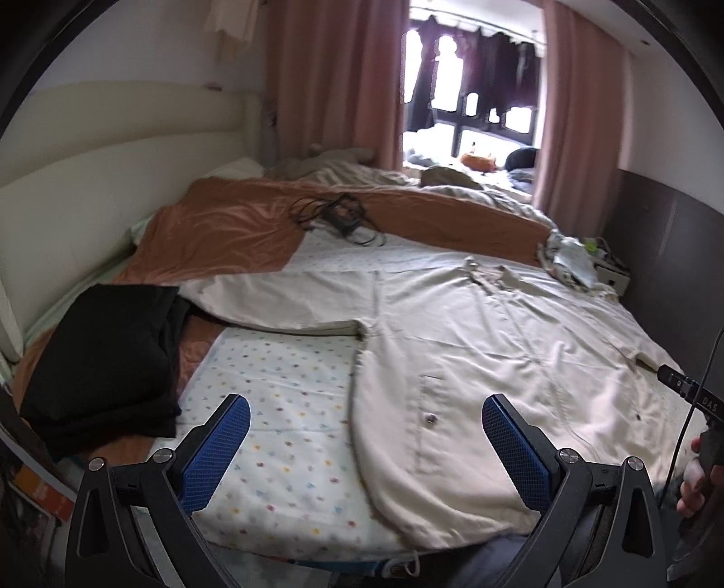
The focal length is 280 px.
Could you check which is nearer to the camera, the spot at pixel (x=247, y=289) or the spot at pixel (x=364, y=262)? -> the spot at pixel (x=247, y=289)
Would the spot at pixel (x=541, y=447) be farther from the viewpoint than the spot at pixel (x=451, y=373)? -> nope
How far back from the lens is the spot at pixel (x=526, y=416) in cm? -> 34.2 cm
